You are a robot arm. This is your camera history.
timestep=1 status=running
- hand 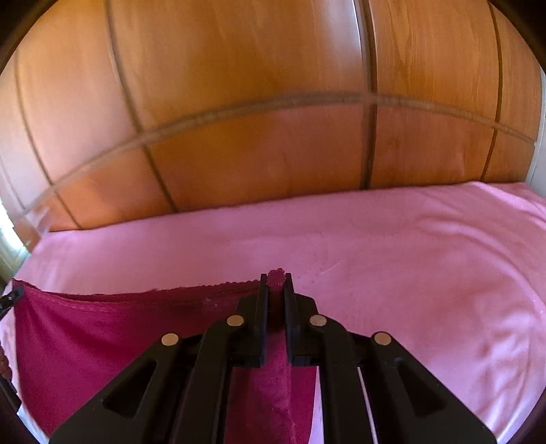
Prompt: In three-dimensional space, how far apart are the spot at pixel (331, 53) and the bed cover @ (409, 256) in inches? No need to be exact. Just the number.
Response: 11

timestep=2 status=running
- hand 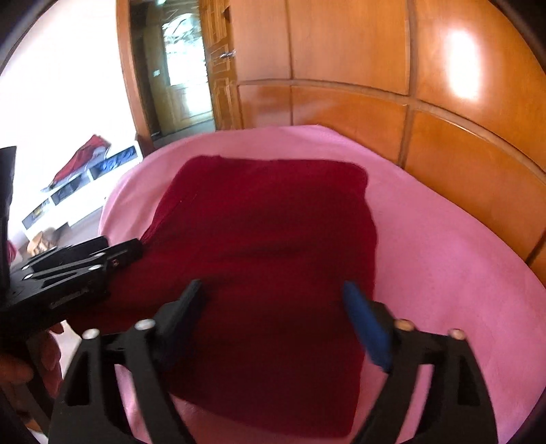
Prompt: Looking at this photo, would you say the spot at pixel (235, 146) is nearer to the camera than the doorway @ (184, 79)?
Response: yes

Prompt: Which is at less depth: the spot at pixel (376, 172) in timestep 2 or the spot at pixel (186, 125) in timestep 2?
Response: spot at pixel (376, 172) in timestep 2

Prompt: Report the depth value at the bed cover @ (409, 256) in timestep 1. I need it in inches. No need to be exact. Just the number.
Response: 8

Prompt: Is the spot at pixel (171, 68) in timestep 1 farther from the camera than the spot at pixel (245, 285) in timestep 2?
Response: yes

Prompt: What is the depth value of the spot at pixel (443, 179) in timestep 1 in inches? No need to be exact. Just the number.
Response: 12

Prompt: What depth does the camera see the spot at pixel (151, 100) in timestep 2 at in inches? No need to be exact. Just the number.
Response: 103

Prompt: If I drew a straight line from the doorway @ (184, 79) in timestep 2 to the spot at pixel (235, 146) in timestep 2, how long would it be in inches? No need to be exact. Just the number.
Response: 142

